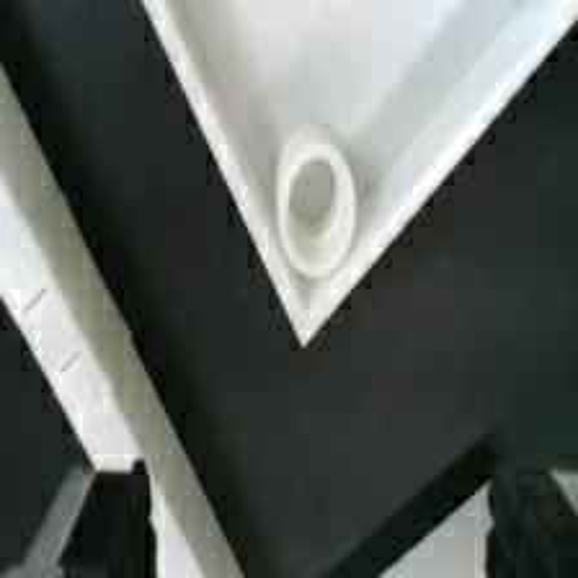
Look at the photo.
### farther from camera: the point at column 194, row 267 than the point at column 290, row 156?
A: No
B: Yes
B

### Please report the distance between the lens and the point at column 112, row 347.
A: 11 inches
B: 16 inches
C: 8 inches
C

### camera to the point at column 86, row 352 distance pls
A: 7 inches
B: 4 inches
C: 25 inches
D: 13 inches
A

